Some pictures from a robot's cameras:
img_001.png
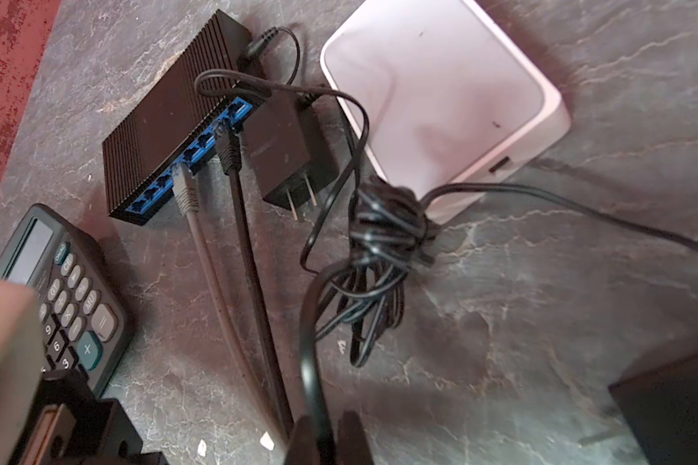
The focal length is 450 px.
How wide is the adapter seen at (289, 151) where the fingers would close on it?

1.7 in

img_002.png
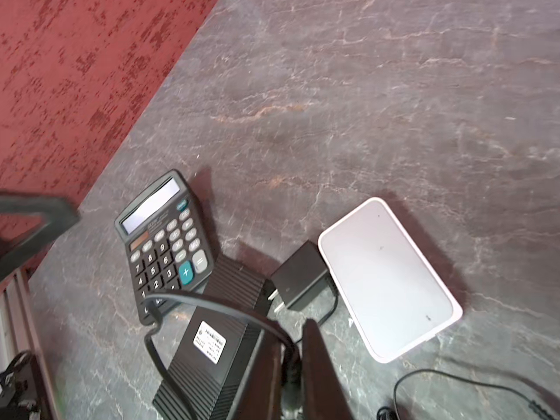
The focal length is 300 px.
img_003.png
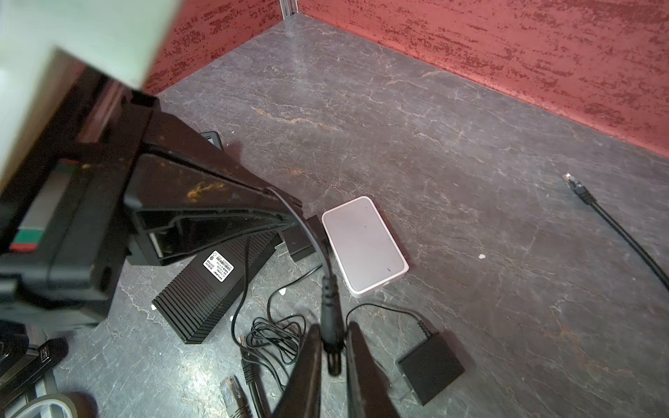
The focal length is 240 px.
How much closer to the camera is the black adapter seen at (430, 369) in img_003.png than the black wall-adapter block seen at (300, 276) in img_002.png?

1.9 in

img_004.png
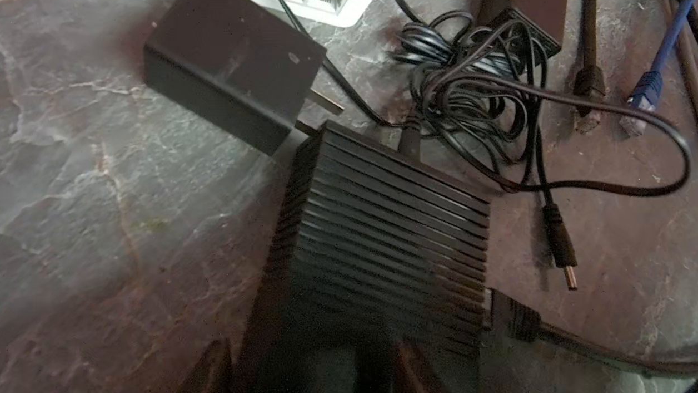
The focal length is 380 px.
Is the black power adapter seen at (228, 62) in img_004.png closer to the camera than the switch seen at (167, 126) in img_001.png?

Yes

